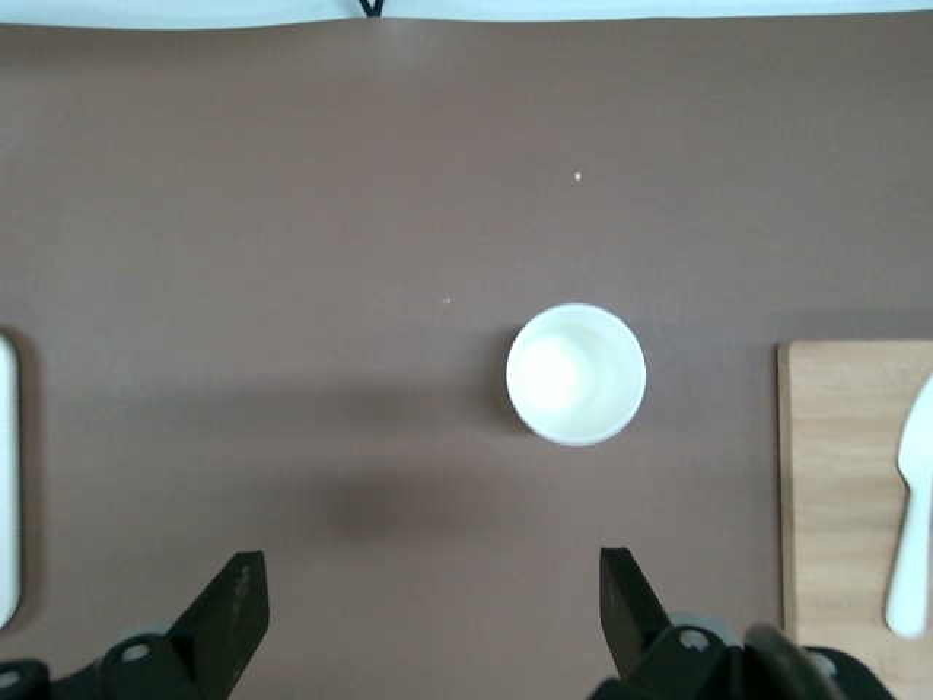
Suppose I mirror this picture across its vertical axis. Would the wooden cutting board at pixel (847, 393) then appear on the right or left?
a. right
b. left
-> b
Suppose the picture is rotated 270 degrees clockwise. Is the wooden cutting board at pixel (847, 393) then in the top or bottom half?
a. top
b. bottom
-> a
